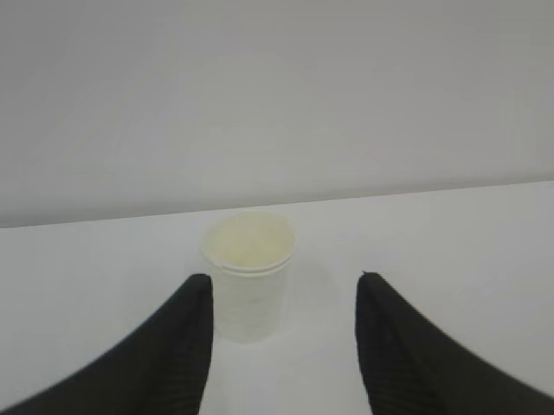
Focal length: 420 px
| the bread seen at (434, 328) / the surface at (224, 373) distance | Bread not visible. |
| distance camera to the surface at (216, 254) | 12.5 in. |
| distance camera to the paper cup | 11.3 in. |
